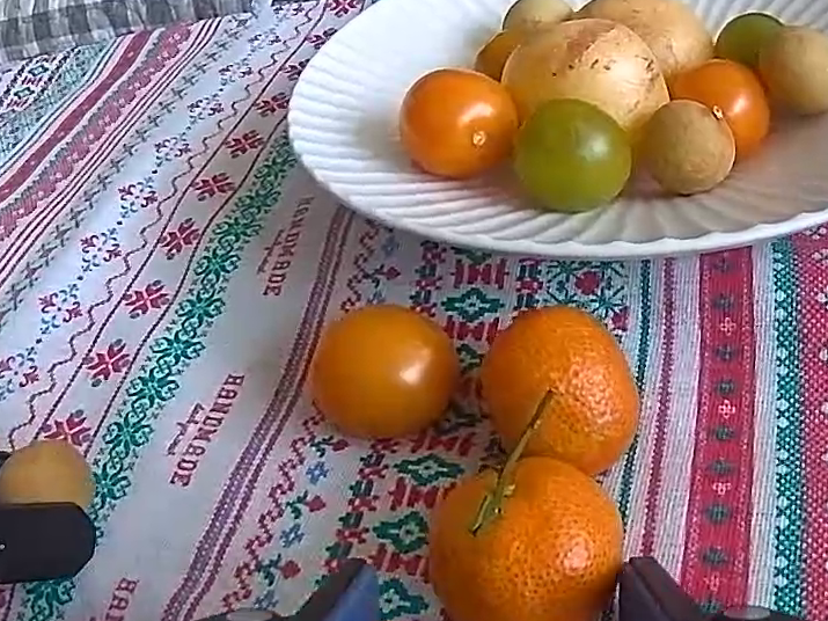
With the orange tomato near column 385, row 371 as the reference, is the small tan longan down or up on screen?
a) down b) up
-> a
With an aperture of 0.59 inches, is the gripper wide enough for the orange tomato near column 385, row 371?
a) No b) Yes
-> a
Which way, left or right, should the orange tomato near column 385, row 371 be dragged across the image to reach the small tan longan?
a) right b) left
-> b
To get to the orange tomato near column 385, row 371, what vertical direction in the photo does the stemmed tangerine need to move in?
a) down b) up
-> b
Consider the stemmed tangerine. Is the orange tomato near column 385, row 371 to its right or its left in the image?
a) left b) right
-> a
